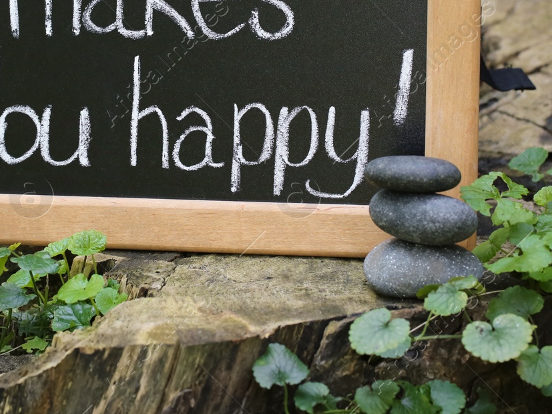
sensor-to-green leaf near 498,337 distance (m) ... 0.587
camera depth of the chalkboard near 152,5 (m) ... 0.716
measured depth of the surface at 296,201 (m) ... 0.706
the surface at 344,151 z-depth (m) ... 0.705
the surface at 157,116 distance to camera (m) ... 0.717
